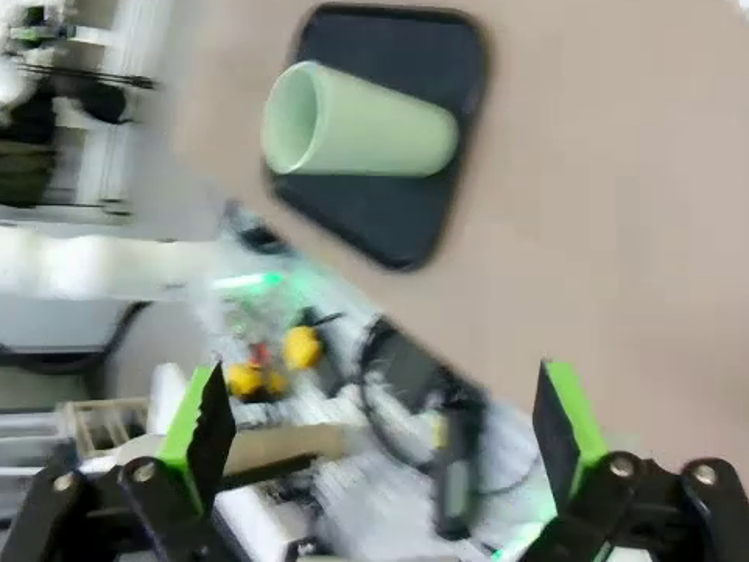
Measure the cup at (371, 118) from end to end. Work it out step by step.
True size ≈ 17.8 cm
Endpoints: (264, 116), (455, 121)
Size in pixels = sqrt((455 - 264)^2 + (121 - 116)^2) = 191 px
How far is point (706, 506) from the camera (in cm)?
7.5
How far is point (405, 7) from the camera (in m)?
0.563
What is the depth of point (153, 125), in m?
3.850
